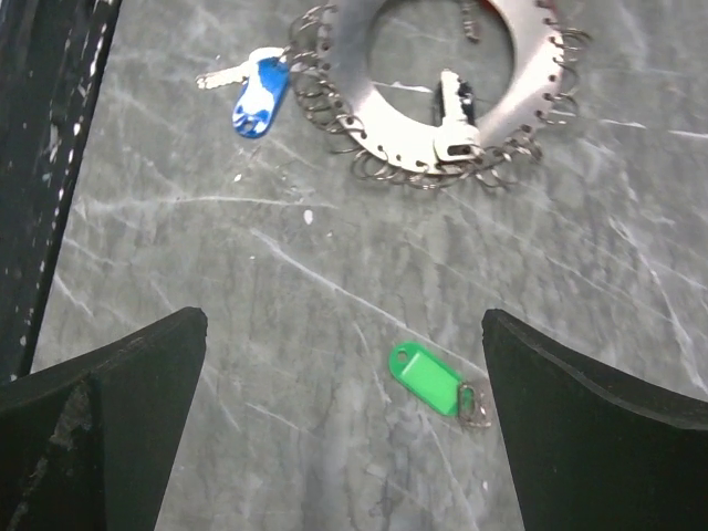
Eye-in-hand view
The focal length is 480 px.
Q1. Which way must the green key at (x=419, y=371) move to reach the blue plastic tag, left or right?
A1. left

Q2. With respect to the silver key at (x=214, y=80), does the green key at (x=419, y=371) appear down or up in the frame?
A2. down

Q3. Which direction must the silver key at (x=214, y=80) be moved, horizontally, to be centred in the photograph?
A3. right

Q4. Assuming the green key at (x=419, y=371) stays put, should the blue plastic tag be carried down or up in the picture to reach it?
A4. down

